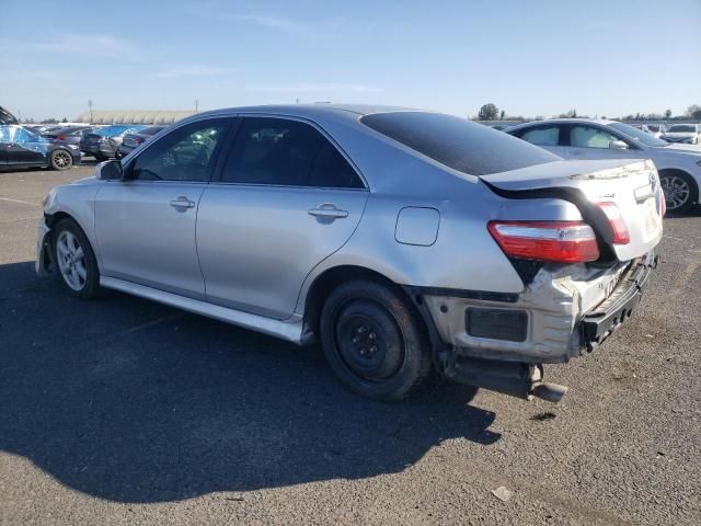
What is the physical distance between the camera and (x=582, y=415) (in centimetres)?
324

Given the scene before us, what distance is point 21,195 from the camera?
1280cm

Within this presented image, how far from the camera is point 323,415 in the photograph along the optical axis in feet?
10.7

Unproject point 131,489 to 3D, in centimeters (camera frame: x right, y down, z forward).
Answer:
(-99, 103, 264)

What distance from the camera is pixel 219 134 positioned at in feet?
13.5

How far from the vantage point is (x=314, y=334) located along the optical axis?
3.68 m

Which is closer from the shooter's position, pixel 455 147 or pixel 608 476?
pixel 608 476

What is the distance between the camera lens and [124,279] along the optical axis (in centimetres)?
476

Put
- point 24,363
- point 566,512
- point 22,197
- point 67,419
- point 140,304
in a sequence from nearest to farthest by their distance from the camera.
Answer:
point 566,512, point 67,419, point 24,363, point 140,304, point 22,197

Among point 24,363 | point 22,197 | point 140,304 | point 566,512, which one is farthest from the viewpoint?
point 22,197

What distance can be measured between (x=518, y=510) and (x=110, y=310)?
381 centimetres

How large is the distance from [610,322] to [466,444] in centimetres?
96

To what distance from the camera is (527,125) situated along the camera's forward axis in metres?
10.7

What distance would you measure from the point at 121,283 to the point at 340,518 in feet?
10.2

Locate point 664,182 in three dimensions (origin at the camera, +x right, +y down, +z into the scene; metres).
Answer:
(5.35, -1.37, 9.91)

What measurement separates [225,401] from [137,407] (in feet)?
1.63

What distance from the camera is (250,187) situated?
3.81m

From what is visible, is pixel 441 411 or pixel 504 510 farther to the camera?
pixel 441 411

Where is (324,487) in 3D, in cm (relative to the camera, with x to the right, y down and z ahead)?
(-12, 102, 265)

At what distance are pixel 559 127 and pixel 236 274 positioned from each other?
8427 millimetres

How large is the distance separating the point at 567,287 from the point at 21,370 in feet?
11.3

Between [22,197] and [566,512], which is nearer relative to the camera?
[566,512]

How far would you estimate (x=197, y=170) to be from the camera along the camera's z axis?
4195 millimetres
